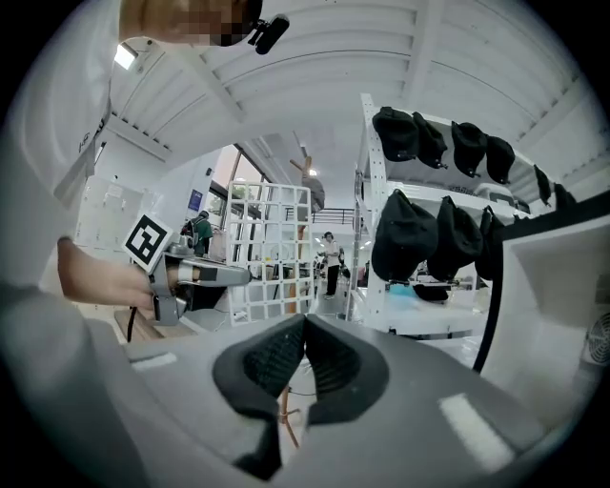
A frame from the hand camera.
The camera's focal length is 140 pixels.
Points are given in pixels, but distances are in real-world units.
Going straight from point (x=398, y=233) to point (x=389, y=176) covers 87.9cm.
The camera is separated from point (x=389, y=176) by 93.1cm.
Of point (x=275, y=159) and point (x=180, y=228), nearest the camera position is point (x=180, y=228).
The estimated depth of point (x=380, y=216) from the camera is 37.4cm.
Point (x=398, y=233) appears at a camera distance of 30.5cm.
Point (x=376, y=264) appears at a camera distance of 37.0cm.
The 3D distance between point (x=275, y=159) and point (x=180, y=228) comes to 417.8cm.
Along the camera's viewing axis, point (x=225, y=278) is 19.6cm out.
